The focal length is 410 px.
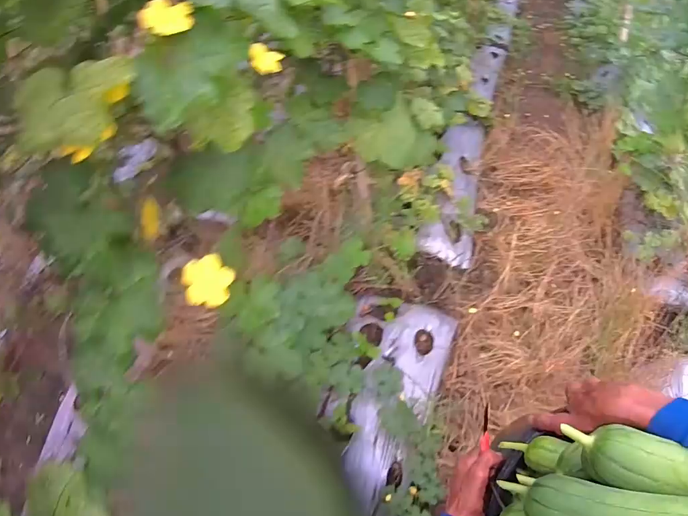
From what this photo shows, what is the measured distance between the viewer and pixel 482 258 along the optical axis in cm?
180.3

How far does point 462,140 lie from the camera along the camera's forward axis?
2233 mm

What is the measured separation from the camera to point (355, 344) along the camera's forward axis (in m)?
1.439

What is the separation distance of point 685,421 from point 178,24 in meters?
0.670

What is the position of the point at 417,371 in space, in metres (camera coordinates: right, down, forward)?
(0.253, 0.405, 1.425)

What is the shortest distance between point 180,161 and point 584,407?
69.3cm

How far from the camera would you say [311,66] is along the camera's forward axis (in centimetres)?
106.9

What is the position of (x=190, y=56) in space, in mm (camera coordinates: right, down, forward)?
(-181, -216, 395)

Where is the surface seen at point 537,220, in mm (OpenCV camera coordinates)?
(912, -186, 1808)

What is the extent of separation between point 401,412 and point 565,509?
3.502ft

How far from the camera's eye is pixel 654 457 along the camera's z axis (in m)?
0.256

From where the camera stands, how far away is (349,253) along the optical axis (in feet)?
4.375

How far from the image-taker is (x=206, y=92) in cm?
41.6

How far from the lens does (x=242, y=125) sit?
21.84 inches

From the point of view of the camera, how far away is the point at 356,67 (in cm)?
117.3
